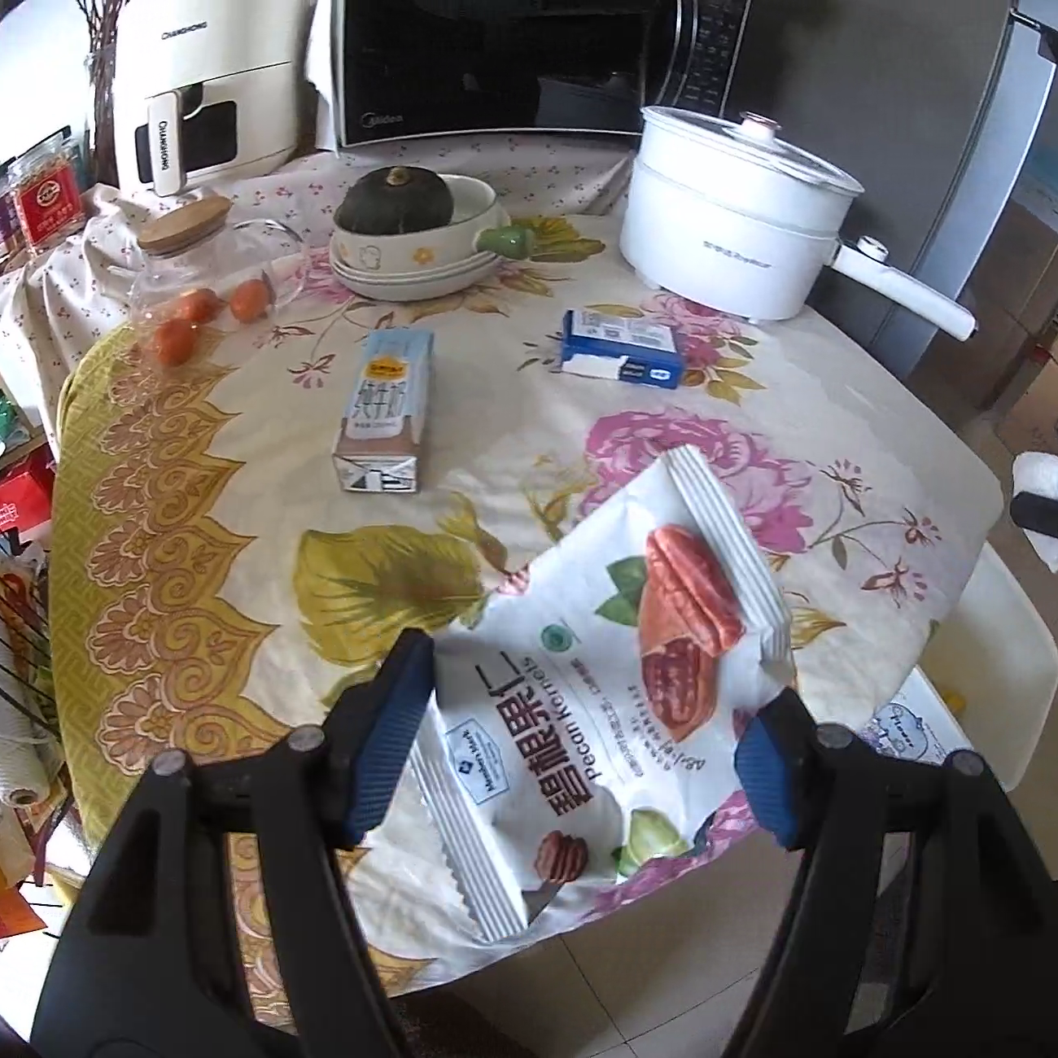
distance from the wooden lid located at (193, 222) to the white pecan snack bag located at (578, 740) (cm) ... 40.9
the blue box located at (600, 347) actual length (cm) ... 9.1
viewer distance to the white pecan snack bag (cm) ... 10.4
measured depth of the blue box located at (600, 347) (cm) ... 34.8
